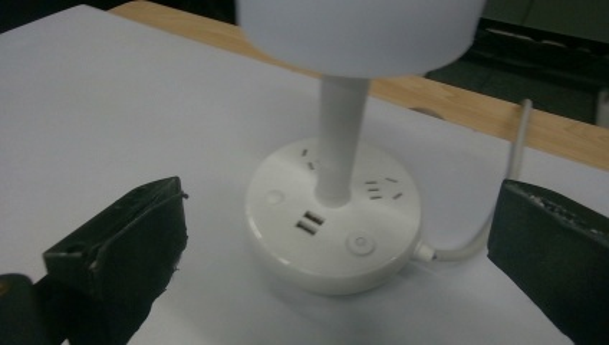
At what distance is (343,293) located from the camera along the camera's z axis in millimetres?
181

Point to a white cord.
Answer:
(466, 252)

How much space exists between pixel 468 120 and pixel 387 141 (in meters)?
0.121

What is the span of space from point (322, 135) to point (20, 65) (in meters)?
0.419

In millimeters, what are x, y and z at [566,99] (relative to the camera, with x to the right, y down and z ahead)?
(1336, -367, 1576)

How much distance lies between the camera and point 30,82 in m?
0.347

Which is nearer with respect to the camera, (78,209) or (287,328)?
(287,328)

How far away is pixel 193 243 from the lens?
216mm

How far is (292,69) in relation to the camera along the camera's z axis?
368mm

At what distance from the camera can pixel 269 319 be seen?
183 millimetres

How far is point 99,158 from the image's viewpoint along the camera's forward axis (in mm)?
270

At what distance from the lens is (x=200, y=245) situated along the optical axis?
8.47 inches

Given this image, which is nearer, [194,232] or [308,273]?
[308,273]

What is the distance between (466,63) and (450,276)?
1.946 m

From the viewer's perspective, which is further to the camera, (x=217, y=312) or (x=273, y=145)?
(x=273, y=145)

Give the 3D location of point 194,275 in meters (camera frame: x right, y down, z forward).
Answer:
(-0.070, 0.066, 0.201)

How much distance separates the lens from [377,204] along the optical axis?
201 mm

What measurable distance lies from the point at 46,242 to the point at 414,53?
0.259 m
